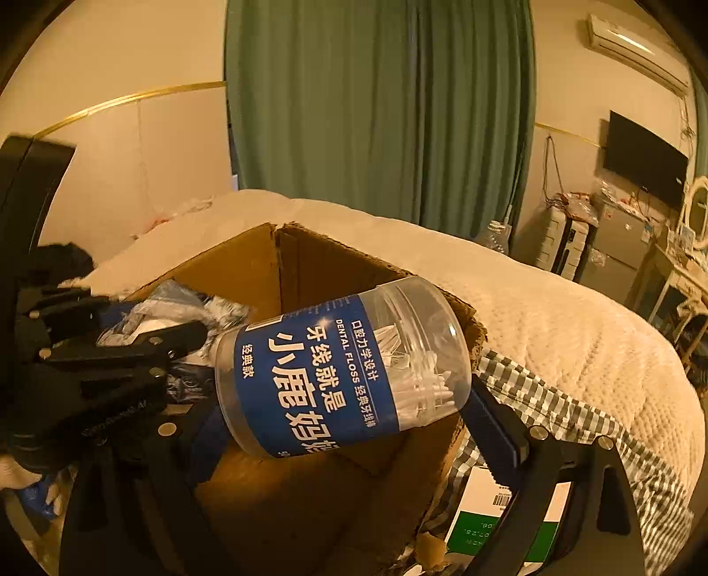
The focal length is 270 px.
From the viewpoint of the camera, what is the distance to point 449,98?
5.267 feet

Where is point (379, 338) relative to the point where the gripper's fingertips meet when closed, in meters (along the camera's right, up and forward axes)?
(0.007, 0.023, -0.041)

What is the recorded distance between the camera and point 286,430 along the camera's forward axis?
0.084 metres

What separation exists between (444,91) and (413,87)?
242 millimetres

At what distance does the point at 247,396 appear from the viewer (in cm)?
8.4

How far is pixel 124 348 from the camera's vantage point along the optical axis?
83 mm

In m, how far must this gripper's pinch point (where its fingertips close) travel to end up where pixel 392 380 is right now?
0.048

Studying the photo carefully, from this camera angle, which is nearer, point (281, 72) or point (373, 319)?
point (373, 319)

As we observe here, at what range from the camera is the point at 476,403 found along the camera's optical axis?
8.8 centimetres

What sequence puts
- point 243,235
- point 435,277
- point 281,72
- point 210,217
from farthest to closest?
point 281,72
point 210,217
point 435,277
point 243,235

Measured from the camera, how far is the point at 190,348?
0.390 ft

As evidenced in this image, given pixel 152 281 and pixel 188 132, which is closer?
pixel 152 281

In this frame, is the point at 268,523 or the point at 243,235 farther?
the point at 243,235

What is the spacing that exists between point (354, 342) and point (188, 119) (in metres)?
0.988

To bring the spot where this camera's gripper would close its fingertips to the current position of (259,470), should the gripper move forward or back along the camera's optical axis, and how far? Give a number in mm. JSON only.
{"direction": "forward", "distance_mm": 71}

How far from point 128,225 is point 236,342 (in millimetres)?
880

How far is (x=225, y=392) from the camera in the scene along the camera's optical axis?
0.086m

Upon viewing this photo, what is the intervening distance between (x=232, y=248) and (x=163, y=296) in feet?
0.359

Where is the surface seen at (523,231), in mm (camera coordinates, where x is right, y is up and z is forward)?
(1282, 486, 1734)

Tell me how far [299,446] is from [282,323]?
46 mm

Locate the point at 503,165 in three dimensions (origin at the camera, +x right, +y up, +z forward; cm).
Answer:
(111.3, 96.8, 163.8)

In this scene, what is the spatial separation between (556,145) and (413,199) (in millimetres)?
1280

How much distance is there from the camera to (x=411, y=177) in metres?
2.037

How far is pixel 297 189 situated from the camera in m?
1.196

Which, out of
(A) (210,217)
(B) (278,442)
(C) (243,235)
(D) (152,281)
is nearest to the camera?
(B) (278,442)

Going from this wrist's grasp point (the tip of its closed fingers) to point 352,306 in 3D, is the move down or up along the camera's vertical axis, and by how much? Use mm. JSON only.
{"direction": "up", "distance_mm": 33}

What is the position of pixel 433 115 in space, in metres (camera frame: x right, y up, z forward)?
(0.627, 1.424, 1.743)
